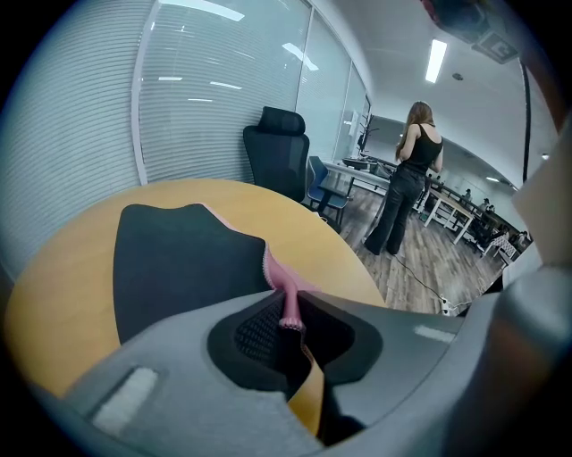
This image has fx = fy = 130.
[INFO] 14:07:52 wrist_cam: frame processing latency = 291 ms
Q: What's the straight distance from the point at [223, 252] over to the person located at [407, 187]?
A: 158.3 centimeters
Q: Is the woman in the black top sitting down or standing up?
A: She is standing up.
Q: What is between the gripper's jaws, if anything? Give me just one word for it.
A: Fabric
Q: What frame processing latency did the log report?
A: The log reported a frame processing latency of 291 ms.
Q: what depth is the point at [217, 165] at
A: 73.7 centimeters
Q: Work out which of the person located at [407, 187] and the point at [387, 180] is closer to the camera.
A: the person located at [407, 187]
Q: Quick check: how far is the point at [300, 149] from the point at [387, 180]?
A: 105.3 centimeters
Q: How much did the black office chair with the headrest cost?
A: Can't tell from the photo.
